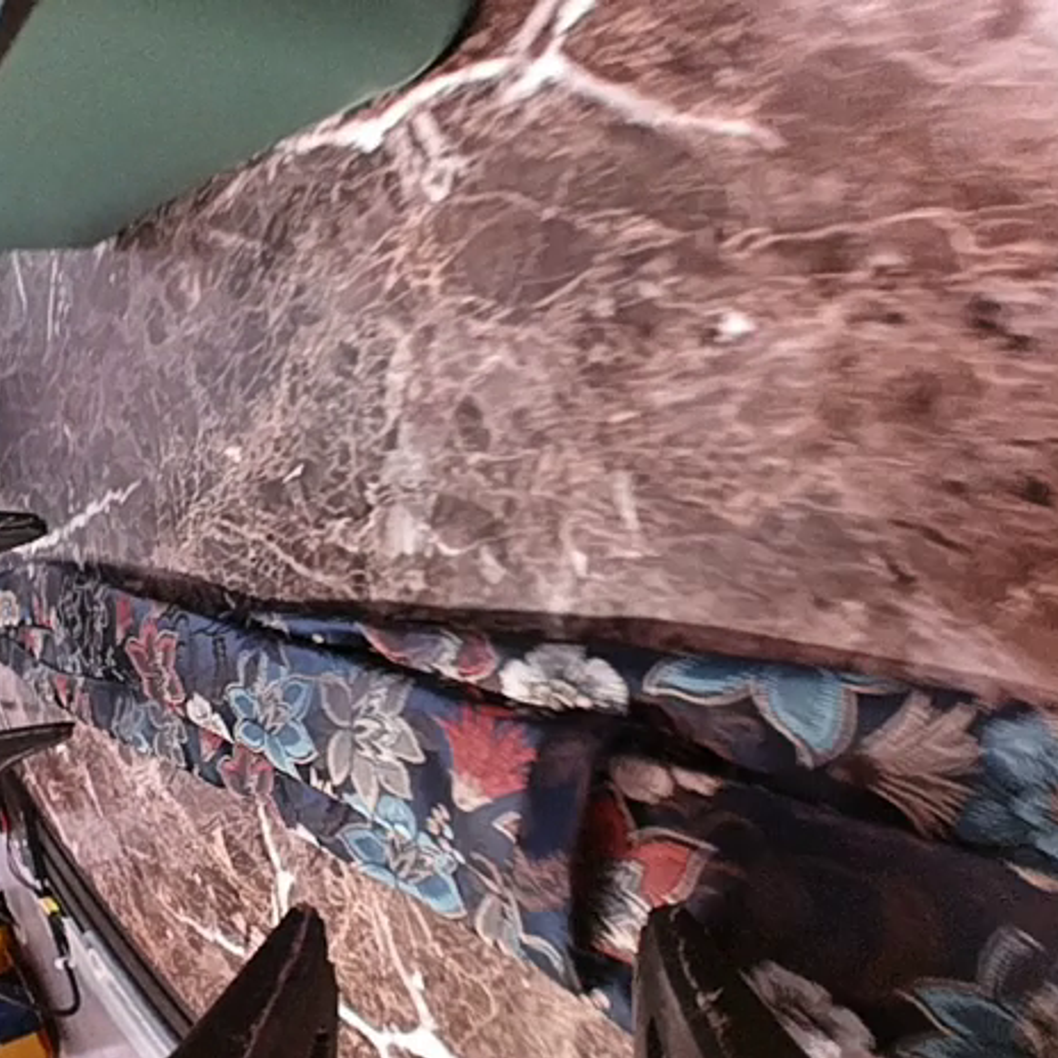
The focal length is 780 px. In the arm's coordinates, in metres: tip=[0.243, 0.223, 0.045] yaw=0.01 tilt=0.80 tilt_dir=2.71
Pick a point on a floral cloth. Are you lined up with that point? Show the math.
Floral cloth: at (972, 894)
Where the gripper would land if lowered straight down: (576, 886)
Error right in the image ≈ 0.054 m
Error up in the image ≈ 0.012 m
Image right, in the arm's axes = (cos(yaw), sin(yaw)) = (cos(0.01), sin(0.01)) = (1.000, 0.010)
Image up, in the arm's axes = (-sin(yaw), cos(yaw)) = (-0.010, 1.000)
Move = error right × image right + error up × image up = 0.054 × (1.000, 0.010) + 0.012 × (-0.010, 1.000) = (0.054, 0.013) m
New position = tip + move = (0.243, 0.223) + (0.054, 0.013) = (0.297, 0.236) m
Length of the move = √(0.054² + 0.013²) = 0.056 m
Lined up (within 0.02 m)? 0.056 ≥ 0.02, so no
